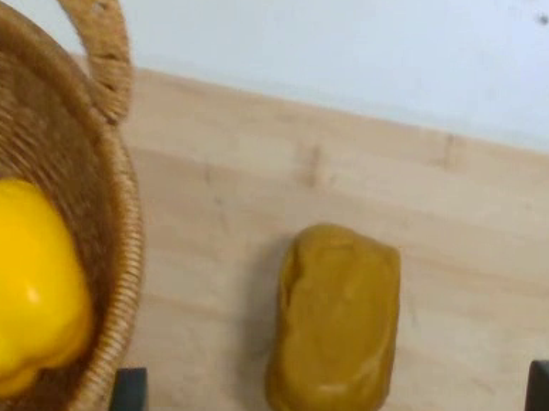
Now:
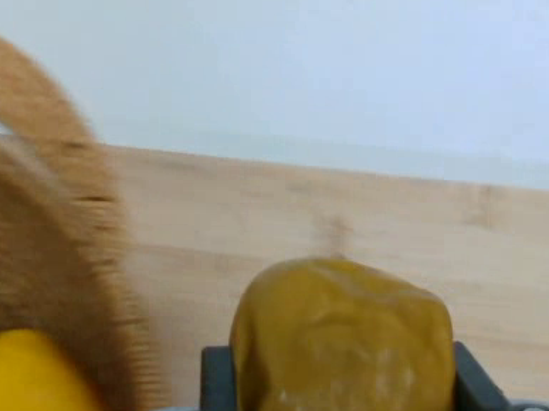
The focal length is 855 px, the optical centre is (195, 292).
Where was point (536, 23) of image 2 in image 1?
[511, 11]
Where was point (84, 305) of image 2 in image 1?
[82, 177]
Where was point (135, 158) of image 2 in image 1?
[143, 76]
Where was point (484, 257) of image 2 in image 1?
[442, 195]
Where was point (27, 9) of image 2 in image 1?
out of view
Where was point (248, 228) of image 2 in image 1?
[237, 147]
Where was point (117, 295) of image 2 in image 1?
[113, 150]
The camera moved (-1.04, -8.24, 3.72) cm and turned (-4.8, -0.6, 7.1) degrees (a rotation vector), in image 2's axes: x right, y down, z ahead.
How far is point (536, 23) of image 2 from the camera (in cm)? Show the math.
In image 1: (511, 11)
Lens distortion: small
Corrected for the turn = (511, 11) rotated by (4.8, 0.6, -7.1) degrees = (489, -111)
Disparity in y = -111 - 23 = -134 px
Pixels from centre = -111 - 292 = -403 px
Depth = (focal length · move down - pixels from centre · move ahead) / disparity = (855 · (-8.24) - (-403) · 3.72) / (-134) = (-7045.2 - (-1499.16)) / (-134) = -5546.04 / (-134) = 41.4 cm
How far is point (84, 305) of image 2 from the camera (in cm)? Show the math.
In image 1: (82, 177)
Lens distortion: small
Corrected for the turn = (82, 177) rotated by (4.8, 0.6, -7.1) degrees = (72, 118)
Disparity in y = 118 - 305 = -187 px
Pixels from centre = 118 - 292 = -174 px
Depth = (focal length · move down - pixels from centre · move ahead) / disparity = (855 · (-8.24) - (-174) · 3.72) / (-187) = (-7045.2 - (-647.28)) / (-187) = -6397.92 / (-187) = 34.2 cm
